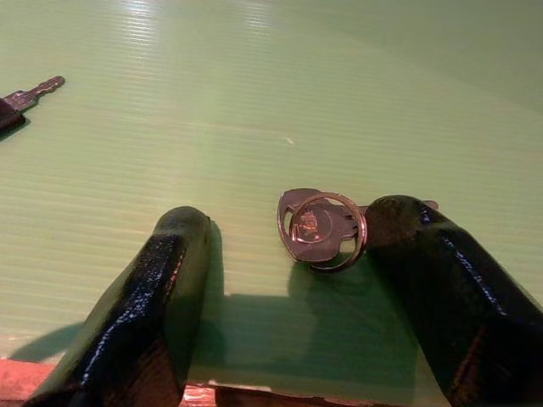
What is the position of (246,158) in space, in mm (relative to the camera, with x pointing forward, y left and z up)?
(126, 10, 16)

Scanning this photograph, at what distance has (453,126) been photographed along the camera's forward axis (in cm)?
14.2

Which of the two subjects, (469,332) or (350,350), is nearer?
(469,332)

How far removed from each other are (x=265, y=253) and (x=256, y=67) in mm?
91

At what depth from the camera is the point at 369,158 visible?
13.0 cm

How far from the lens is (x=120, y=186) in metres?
0.117

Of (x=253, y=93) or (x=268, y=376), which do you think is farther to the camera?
(x=253, y=93)

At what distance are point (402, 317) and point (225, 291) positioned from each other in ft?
0.166

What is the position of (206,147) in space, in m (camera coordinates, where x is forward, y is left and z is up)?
(0.128, 0.025, 0.021)

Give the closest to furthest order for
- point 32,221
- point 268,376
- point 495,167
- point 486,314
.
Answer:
point 486,314
point 268,376
point 32,221
point 495,167

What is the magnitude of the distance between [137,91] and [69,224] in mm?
64

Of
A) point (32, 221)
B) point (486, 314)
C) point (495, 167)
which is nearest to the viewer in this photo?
point (486, 314)

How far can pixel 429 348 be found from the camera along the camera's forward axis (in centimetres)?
7.6

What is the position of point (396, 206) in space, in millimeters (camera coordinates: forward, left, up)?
(92, -33, -1)

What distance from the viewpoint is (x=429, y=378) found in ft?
0.282

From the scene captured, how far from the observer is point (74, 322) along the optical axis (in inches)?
3.60

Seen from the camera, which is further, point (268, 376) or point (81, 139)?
point (81, 139)

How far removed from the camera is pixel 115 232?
4.24 inches

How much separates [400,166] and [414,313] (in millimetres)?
62

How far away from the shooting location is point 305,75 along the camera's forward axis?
6.06 inches

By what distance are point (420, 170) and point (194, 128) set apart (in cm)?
8.8

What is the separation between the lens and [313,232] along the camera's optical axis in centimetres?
10.4
